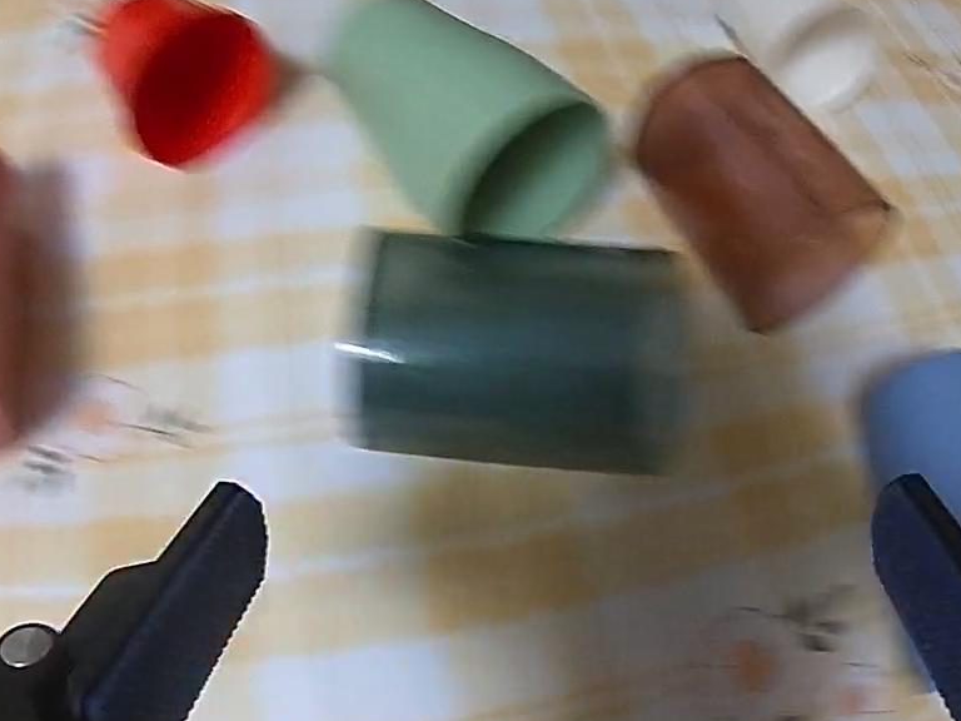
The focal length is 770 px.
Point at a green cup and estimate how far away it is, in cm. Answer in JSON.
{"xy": [454, 108], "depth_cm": 24.4}
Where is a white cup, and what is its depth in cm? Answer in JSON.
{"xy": [795, 18], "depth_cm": 33.7}
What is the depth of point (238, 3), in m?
0.354
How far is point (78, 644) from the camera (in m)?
0.066
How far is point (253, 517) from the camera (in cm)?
10.4
